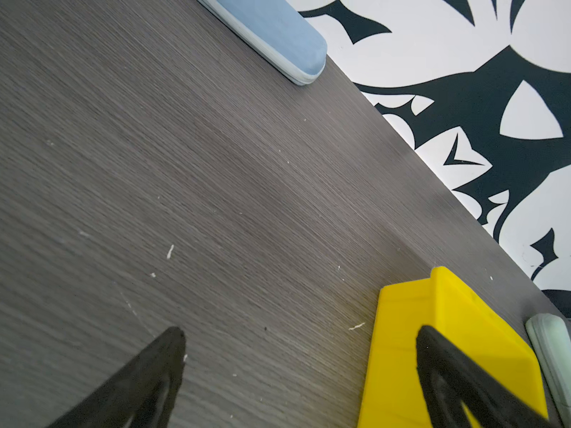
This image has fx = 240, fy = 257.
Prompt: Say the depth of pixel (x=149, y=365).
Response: ~2.9 inches

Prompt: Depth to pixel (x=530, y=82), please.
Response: ~13.8 inches

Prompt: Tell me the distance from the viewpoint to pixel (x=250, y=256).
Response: ~8.2 inches

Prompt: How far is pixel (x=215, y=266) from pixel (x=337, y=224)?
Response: ~5.8 inches

